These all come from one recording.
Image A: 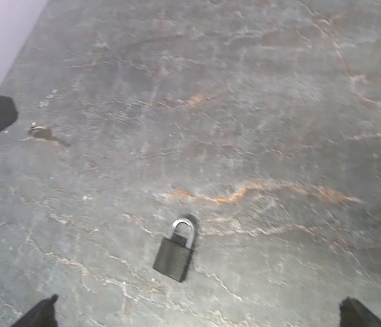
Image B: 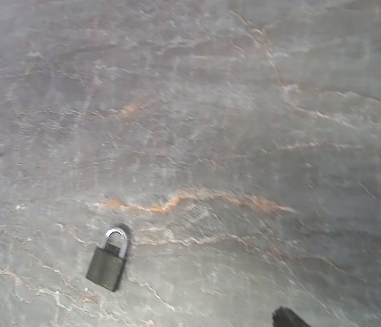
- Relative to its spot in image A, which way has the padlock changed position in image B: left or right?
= left
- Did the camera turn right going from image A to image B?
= yes
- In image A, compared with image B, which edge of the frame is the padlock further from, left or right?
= left
